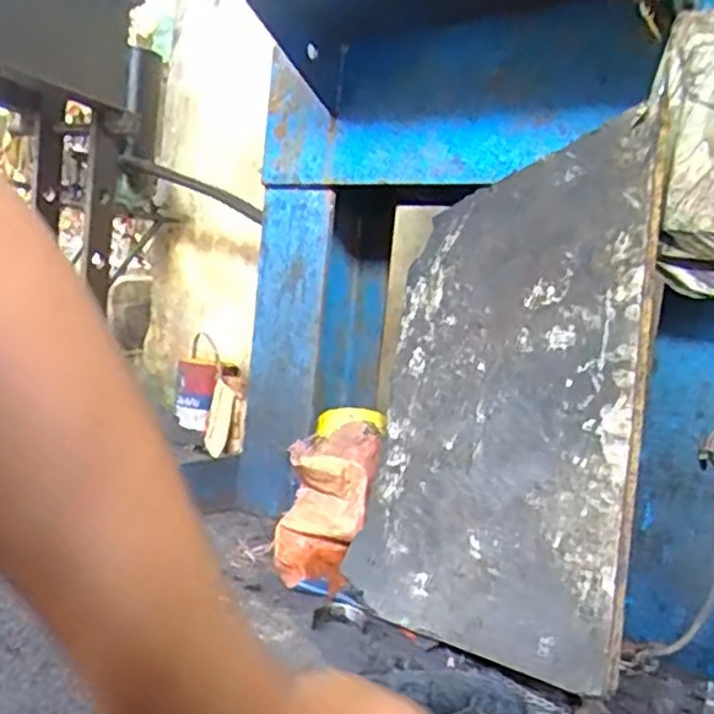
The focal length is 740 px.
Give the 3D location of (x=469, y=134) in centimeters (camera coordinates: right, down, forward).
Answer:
(17.4, -34.5, 114.9)

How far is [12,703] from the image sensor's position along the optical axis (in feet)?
2.477

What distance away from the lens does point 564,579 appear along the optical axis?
805 mm

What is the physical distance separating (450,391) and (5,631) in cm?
64.7

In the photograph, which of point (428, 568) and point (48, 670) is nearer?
point (48, 670)

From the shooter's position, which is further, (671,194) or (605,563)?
(671,194)

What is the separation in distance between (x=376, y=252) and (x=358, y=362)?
8.92 inches

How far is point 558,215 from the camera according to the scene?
1003 millimetres

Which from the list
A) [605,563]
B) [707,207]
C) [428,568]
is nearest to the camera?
[605,563]

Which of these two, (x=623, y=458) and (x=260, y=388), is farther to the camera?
(x=260, y=388)

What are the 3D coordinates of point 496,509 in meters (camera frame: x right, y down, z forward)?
(0.173, 0.190, 0.918)

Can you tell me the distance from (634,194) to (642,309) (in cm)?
15.5

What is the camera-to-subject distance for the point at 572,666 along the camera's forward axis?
2.535ft

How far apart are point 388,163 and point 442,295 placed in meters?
0.242

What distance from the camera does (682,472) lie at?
3.148ft

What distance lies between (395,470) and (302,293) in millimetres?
383

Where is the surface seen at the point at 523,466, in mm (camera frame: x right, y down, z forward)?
(203, 134, 901)

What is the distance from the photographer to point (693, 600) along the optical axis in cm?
92.4

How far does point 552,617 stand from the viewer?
80.8cm

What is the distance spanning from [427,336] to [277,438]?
352 millimetres

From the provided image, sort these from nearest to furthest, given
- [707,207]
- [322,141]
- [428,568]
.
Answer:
[707,207]
[428,568]
[322,141]

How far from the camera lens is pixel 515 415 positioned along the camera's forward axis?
3.052 feet

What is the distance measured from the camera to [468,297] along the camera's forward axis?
108.7cm
